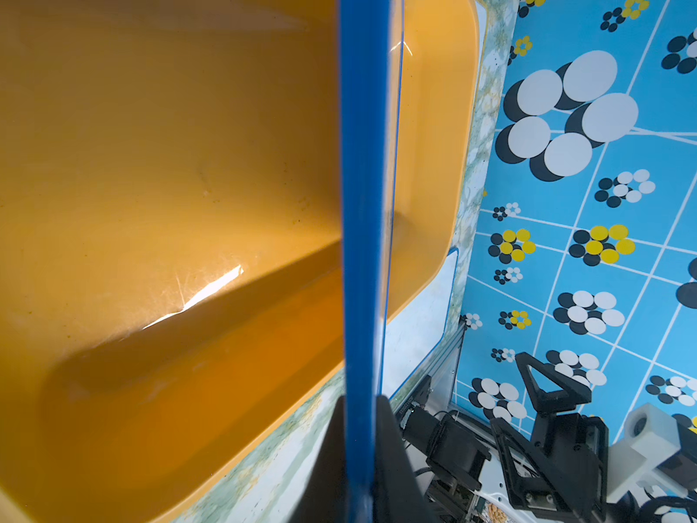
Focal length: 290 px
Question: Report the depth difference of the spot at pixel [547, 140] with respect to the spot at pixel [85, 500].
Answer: 43.2 centimeters

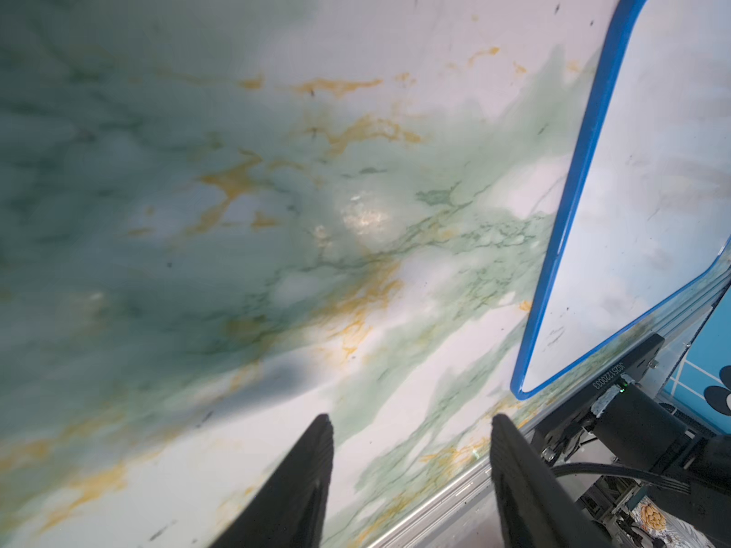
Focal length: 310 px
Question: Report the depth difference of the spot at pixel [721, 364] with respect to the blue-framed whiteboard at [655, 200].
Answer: 28.0 centimeters

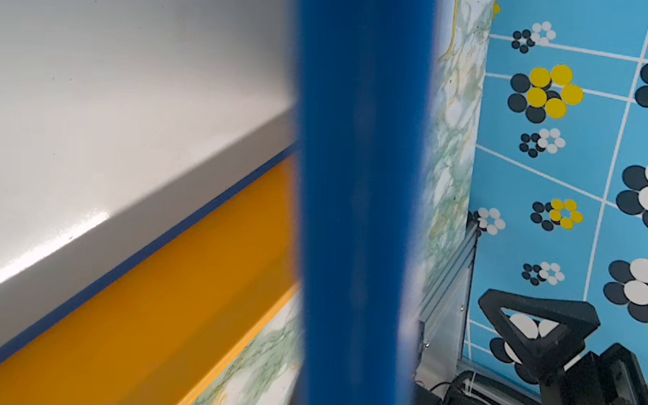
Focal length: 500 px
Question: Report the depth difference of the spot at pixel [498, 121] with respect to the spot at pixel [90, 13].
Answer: 56.6 centimeters

